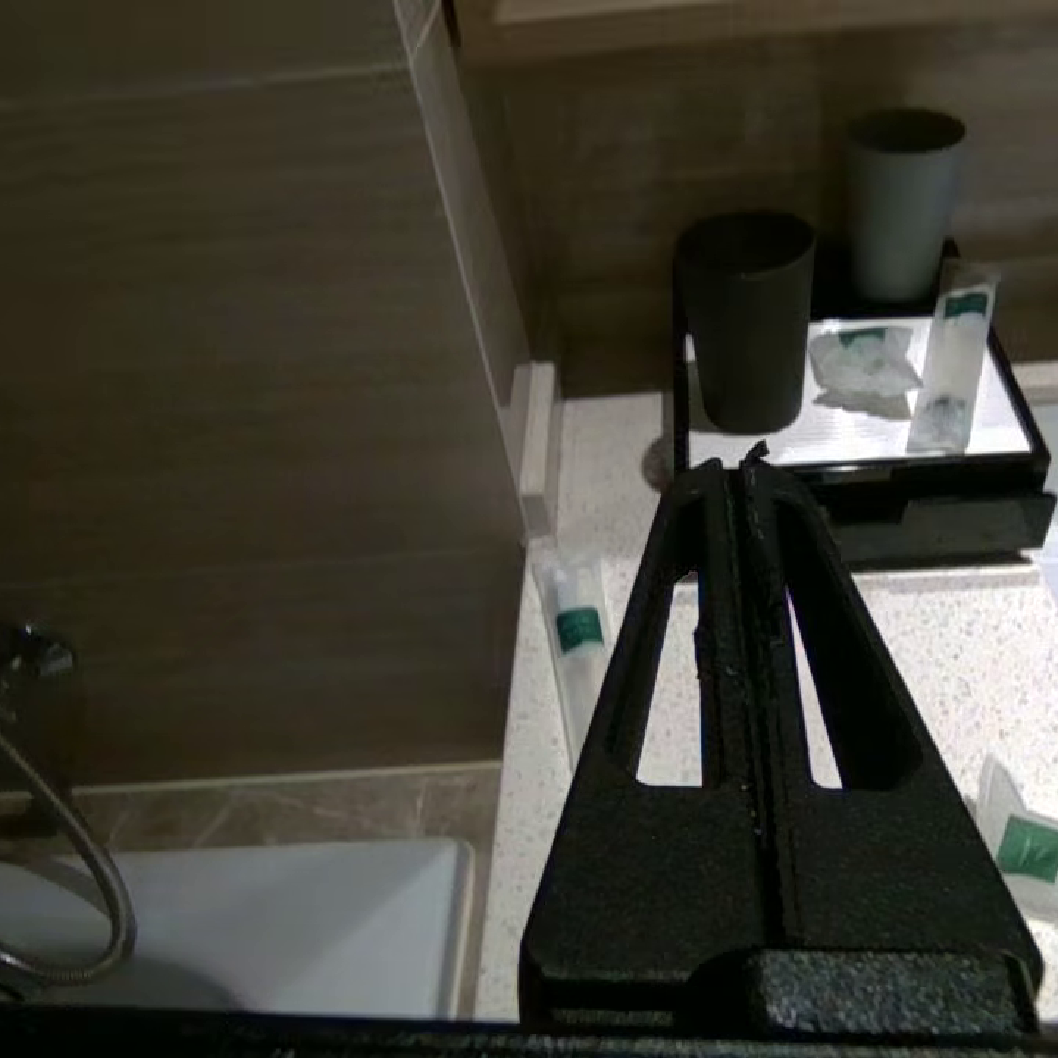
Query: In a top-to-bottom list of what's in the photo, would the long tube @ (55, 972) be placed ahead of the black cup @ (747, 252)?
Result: No.
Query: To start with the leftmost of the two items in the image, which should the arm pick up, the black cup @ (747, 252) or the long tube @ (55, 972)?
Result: The long tube.
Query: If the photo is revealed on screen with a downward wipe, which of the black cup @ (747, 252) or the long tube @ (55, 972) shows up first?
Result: The black cup.
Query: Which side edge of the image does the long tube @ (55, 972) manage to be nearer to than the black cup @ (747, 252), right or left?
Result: Left.
